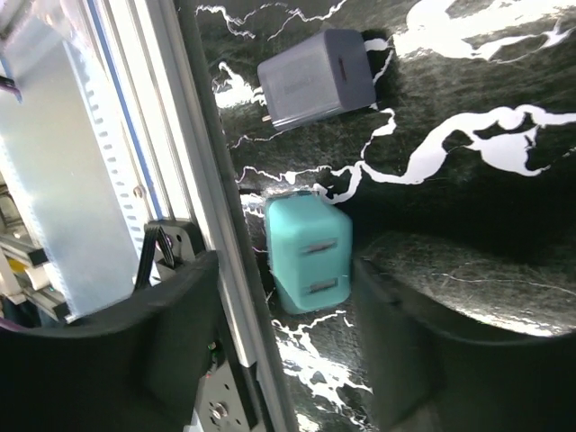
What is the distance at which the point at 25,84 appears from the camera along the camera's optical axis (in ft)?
1.222

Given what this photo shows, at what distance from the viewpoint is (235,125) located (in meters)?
0.197

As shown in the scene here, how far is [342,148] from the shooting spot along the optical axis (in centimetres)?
15.8

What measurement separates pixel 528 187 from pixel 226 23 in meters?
0.154

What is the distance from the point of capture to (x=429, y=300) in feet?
0.315

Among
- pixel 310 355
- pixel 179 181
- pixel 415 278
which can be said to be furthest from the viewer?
pixel 179 181

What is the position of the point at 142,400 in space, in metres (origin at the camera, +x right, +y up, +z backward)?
(-0.033, -0.040, -0.077)

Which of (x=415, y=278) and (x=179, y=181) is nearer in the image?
(x=415, y=278)

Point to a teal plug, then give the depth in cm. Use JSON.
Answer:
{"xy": [309, 255], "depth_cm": 14.4}

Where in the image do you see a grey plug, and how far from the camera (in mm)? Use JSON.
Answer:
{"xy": [315, 78], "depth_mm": 122}

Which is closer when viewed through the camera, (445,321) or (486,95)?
(445,321)

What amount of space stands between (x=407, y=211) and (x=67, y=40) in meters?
0.300

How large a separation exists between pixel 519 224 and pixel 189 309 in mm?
117

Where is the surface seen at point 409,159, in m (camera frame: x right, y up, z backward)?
(0.048, 0.024, -0.141)

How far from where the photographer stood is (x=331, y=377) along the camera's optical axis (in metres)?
0.222

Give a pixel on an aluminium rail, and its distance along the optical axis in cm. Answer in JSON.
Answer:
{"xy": [170, 136], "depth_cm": 23.9}

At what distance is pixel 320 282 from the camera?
149mm

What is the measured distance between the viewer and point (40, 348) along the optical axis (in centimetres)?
4.6

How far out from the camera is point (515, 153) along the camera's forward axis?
0.383 feet

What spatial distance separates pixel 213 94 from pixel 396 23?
0.111 m
